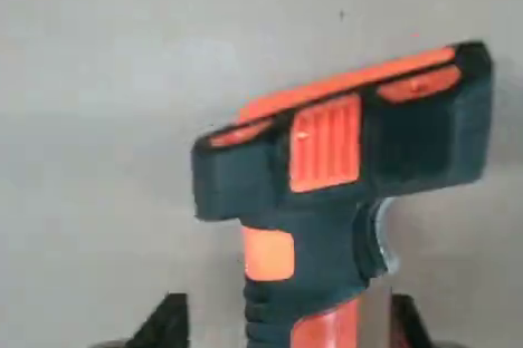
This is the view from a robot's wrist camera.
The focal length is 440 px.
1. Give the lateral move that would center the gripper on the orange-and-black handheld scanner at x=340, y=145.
Right 1.6 cm
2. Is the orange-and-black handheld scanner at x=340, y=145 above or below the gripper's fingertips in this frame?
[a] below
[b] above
b
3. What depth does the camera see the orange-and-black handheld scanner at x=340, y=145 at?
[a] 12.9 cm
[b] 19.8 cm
a
